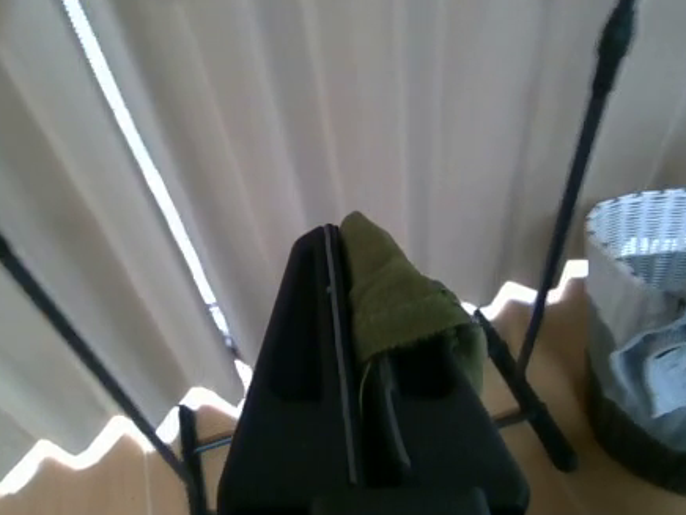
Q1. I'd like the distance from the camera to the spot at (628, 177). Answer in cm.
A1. 114.8

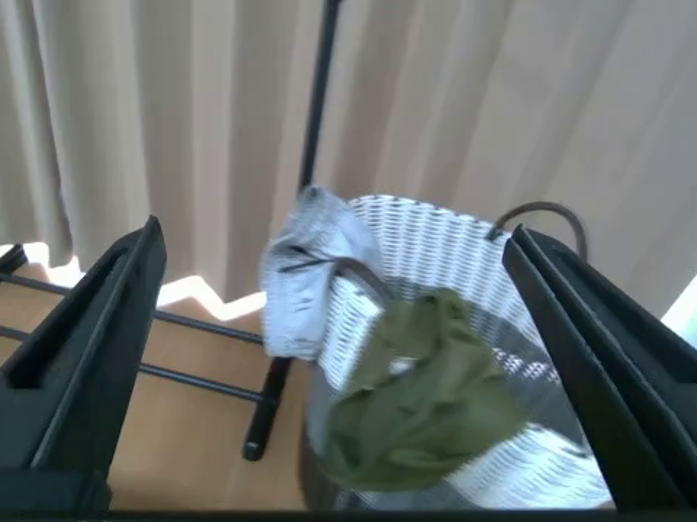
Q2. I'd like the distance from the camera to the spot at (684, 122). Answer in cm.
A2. 84.6

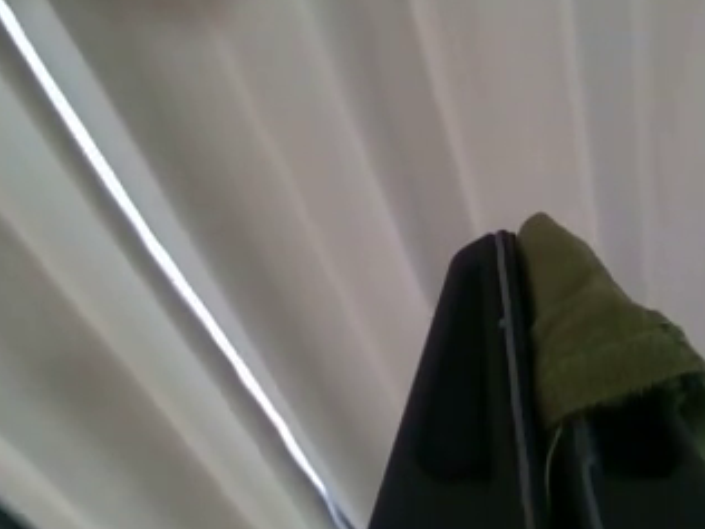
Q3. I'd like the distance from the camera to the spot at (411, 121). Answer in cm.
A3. 66.6

